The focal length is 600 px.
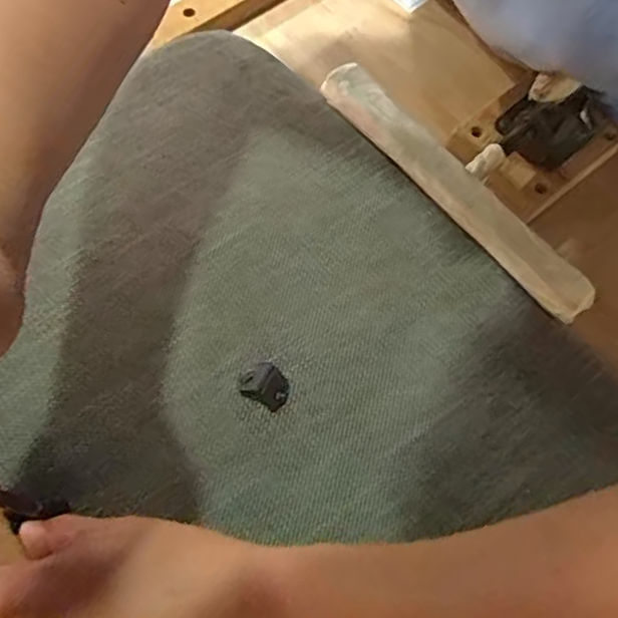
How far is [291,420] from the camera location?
0.309 metres

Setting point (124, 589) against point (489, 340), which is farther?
point (489, 340)

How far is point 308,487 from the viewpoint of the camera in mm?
299

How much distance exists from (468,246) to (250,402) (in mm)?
151

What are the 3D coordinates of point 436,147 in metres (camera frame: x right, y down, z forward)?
(0.079, -0.099, 0.373)

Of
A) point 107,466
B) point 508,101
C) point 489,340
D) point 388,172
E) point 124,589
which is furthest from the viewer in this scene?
point 508,101

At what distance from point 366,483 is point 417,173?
183mm

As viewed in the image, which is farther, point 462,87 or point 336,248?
point 462,87

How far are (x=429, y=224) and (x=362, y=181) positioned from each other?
0.154 ft

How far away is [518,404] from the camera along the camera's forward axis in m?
0.317

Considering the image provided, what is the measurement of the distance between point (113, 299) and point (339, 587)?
0.196 meters

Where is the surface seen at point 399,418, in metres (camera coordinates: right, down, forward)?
(0.047, 0.057, 0.310)

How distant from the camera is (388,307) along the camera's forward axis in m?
0.329

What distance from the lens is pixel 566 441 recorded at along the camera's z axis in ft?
1.023

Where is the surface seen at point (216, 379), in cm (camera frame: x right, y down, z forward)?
(-4.8, 3.7, 31.3)

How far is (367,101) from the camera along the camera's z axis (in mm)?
377

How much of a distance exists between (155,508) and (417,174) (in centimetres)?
23.6

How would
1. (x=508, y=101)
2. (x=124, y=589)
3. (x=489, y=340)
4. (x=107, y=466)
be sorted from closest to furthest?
(x=124, y=589) < (x=107, y=466) < (x=489, y=340) < (x=508, y=101)

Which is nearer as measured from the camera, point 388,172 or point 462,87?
point 388,172

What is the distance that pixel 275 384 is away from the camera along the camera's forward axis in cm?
31.3

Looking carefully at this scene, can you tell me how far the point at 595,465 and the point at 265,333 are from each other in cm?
18.3

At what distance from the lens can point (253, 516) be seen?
0.291 m

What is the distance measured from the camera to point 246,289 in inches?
13.11
